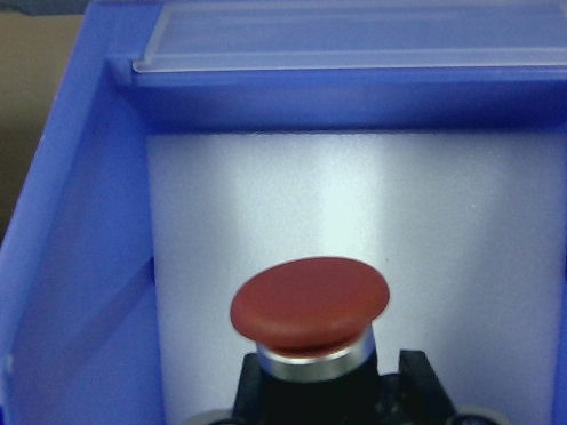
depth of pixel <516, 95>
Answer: Somewhere near 18.4 centimetres.
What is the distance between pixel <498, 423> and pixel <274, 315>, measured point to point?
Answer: Straight line: 5.5 centimetres.
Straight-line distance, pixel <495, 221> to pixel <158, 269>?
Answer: Best guess: 14.4 centimetres.
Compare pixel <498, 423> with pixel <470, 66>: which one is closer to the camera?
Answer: Looks like pixel <498, 423>.
